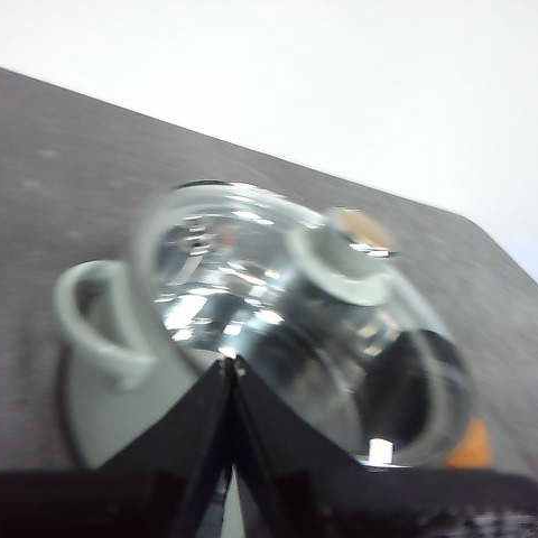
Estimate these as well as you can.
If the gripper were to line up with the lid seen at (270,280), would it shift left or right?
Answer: Right.
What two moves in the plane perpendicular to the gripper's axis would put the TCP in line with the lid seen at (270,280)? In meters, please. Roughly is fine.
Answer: Right: 0.03 meters / down: 0.08 meters.
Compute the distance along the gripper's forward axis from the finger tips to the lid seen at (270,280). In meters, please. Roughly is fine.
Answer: 0.28 meters.
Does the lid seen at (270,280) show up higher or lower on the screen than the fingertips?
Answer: Higher.
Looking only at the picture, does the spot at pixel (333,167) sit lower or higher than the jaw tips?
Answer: Higher.
